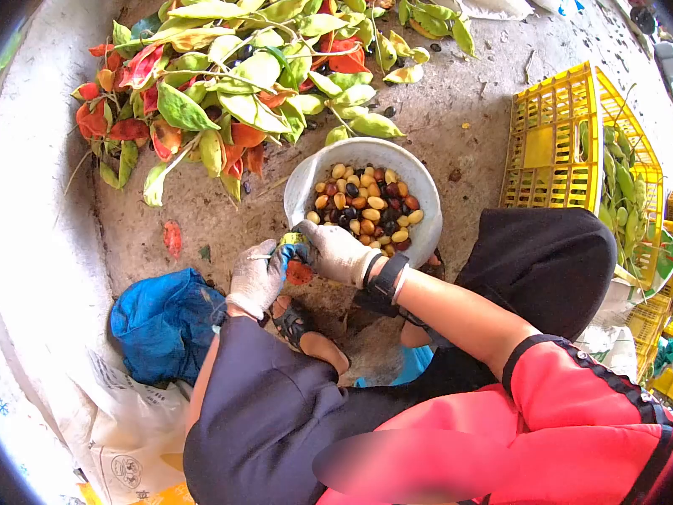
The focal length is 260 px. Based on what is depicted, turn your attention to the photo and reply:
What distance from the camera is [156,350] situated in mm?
469

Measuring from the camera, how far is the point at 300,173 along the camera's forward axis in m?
0.435

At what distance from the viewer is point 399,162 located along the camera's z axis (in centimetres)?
46.9

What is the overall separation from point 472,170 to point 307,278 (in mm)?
452

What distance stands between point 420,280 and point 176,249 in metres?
0.527

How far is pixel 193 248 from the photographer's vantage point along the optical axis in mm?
526

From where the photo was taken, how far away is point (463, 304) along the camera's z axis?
29.2cm

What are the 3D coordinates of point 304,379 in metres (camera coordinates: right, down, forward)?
(-0.036, 0.142, 0.262)

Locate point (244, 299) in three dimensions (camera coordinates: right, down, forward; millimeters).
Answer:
(-124, 63, 327)

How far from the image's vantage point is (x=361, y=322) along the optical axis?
1.890ft

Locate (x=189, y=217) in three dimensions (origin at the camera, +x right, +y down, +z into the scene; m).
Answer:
(-0.332, -0.078, 0.509)

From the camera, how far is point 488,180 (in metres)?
0.536

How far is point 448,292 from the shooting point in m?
0.302

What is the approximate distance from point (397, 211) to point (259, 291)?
31.1 centimetres

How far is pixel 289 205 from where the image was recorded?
446mm

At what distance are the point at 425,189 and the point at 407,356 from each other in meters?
0.391
